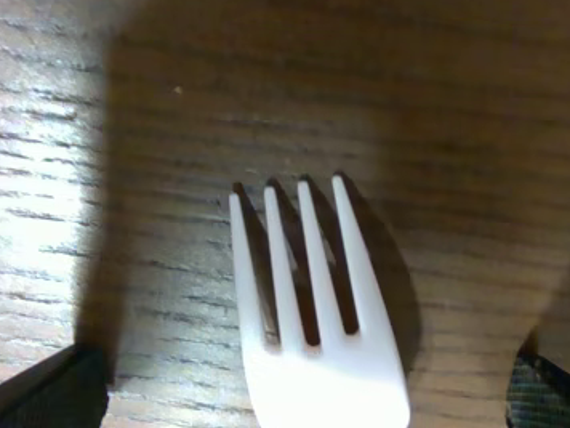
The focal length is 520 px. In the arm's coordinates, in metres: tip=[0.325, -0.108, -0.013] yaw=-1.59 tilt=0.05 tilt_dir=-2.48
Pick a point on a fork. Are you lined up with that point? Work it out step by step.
Fork: at (327, 388)
Where the gripper would land: (301, 392)
Gap right in the picture ≈ 0.004 m
Gap up in the picture ≈ 0.011 m
Picture right, in the arm's axes = (cos(yaw), sin(yaw)) = (cos(-1.59), sin(-1.59)) = (-0.019, -1.000)
Picture up, in the arm's axes = (-sin(yaw), cos(yaw)) = (1.000, -0.019)
Move = gap right × picture right + gap up × picture up = 0.004 × (-0.019, -1.000) + 0.011 × (1.000, -0.019) = (0.011, -0.004) m
New position = tip + move = (0.325, -0.108) + (0.011, -0.004) = (0.336, -0.112) m
Length of the move = √(0.011² + (-0.004)²) = 0.012 m
Lined up (within 0.02 m)? 0.012 < 0.02, so yes
